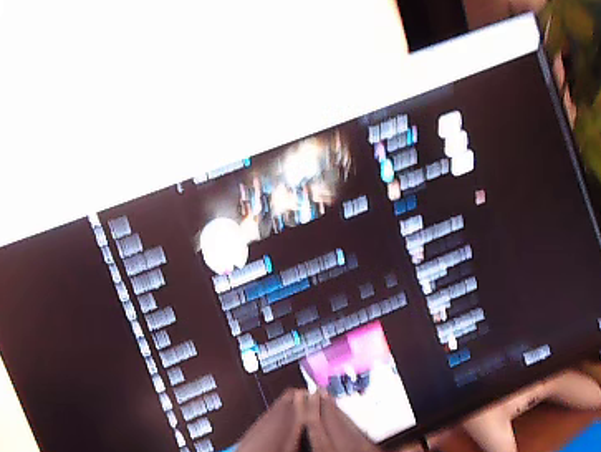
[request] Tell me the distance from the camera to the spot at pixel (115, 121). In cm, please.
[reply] 70.3cm
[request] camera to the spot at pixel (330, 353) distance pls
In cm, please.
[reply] 65.9cm
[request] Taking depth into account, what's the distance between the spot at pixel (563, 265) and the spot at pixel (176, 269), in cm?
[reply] 36.7cm
